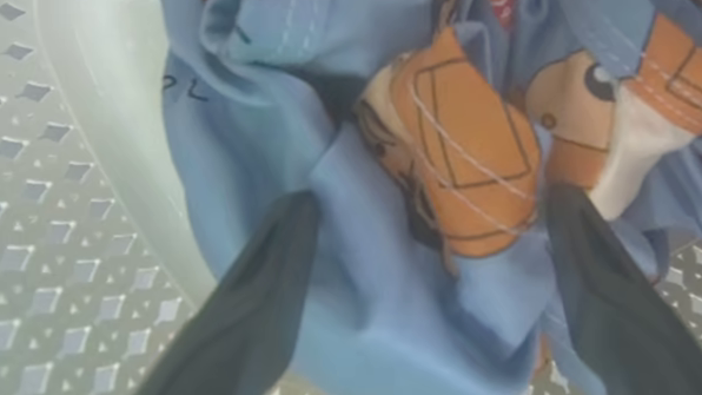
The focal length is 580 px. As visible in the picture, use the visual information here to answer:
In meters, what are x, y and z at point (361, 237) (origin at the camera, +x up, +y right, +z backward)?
(-0.007, 0.002, -0.104)

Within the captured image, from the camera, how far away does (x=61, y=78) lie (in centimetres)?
16.1

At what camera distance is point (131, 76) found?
0.18 meters

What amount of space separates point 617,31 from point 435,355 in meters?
0.07

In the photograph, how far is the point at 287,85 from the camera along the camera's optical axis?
10.9 centimetres

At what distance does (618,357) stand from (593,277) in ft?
0.04

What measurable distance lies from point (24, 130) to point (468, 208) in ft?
0.36

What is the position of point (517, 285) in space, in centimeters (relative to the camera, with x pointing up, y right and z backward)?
(-1.7, 3.1, -10.5)

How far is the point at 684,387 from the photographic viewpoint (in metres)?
0.06

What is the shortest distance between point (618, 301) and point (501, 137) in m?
0.03

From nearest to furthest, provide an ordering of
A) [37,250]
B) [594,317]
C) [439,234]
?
[594,317], [439,234], [37,250]

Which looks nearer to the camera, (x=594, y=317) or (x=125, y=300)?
(x=594, y=317)

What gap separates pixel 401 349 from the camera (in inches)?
4.14

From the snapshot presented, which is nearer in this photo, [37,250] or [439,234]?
[439,234]

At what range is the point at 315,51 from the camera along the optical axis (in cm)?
10.8

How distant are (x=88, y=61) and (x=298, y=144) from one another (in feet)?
0.30

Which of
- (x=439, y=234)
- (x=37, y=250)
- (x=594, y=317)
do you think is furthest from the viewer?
(x=37, y=250)

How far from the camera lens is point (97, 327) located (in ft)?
0.49

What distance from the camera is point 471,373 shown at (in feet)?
0.35

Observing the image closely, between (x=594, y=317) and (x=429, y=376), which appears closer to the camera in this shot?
(x=594, y=317)

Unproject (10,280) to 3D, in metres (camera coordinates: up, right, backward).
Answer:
(-0.017, -0.071, -0.136)

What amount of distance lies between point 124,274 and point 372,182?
8.5cm

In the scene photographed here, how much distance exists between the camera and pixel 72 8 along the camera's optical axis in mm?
165
